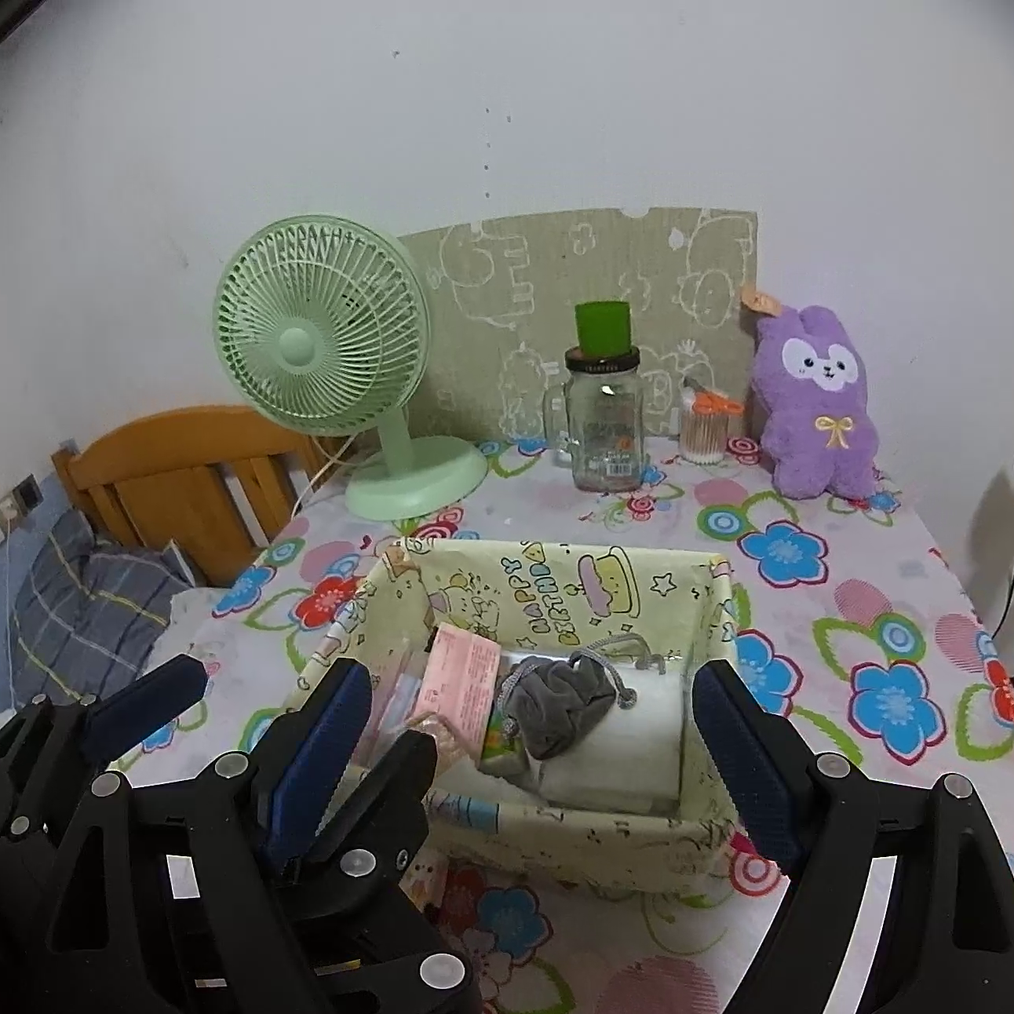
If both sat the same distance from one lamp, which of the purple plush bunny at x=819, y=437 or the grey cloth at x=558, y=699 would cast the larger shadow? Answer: The purple plush bunny
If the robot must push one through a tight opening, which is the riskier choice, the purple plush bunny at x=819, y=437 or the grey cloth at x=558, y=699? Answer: The purple plush bunny
